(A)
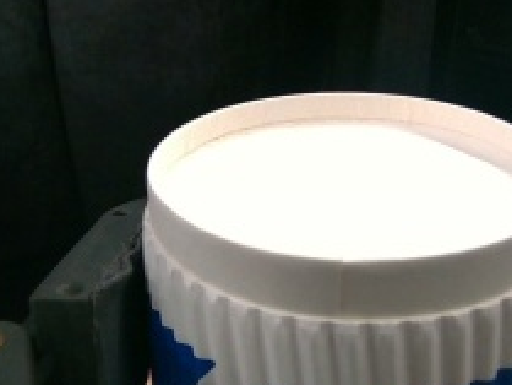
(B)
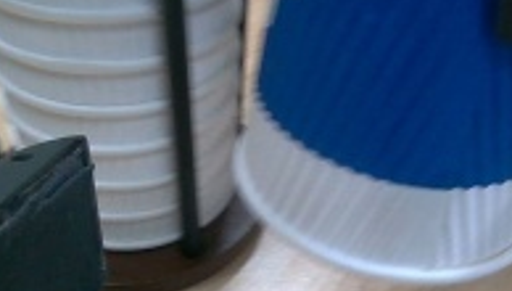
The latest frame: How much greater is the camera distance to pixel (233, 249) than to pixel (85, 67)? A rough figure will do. That's about 2 inches.
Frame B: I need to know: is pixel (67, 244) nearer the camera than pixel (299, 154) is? Yes.
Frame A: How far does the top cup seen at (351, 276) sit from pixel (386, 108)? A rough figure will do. That's roughly 2 inches.
